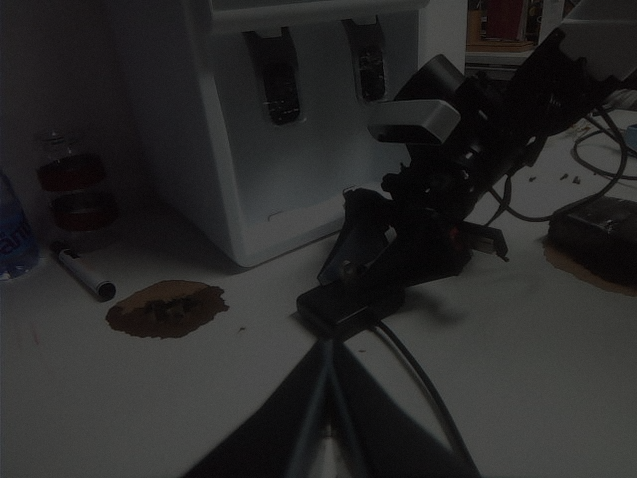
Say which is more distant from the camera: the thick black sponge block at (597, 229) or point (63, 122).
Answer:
Point (63, 122)
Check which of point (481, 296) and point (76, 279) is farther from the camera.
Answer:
Point (76, 279)
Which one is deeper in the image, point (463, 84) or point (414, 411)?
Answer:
Point (463, 84)
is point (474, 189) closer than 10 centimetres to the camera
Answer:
No
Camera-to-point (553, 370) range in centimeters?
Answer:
30.0 centimetres
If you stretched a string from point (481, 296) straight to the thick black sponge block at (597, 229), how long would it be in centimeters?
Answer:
12.2 centimetres
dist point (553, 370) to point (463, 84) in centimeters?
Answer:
21.1 centimetres
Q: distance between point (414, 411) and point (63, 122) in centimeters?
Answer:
50.2 centimetres
